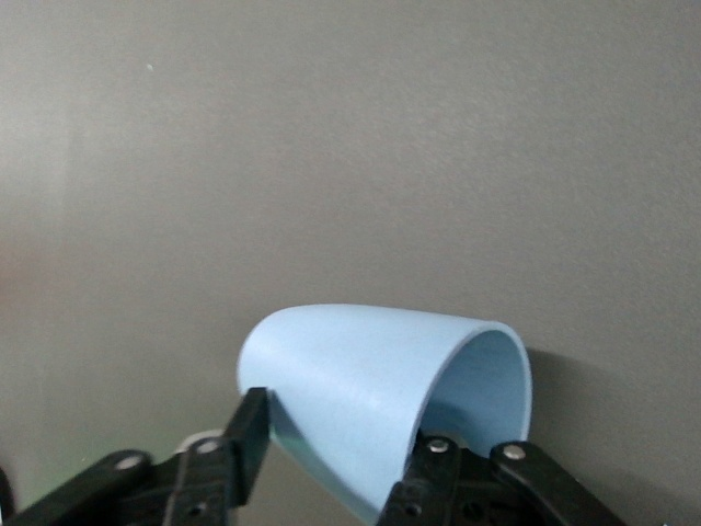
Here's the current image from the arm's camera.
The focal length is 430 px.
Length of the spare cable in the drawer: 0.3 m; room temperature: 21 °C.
Which is farther from the spot the photo was taken from, the spot at pixel (160, 138) or the cup at pixel (371, 384)?
=> spot at pixel (160, 138)
The spot at pixel (347, 385) — depth in mm?
=> 131
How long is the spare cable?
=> 0.3 m.
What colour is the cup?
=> Light blue.
Check: the spot at pixel (60, 192) nearer than 200 millimetres to camera? True or false?
=> false
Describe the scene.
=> A light blue cup lies tipped on its side on a plain grey surface, with its open end facing right. Two black gripper fingers with metal screws reach in from the bottom of the view, one on each side of the cup. The rest of the surface is mostly empty.
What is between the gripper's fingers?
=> A cup lying on its side is between the gripper's fingers.
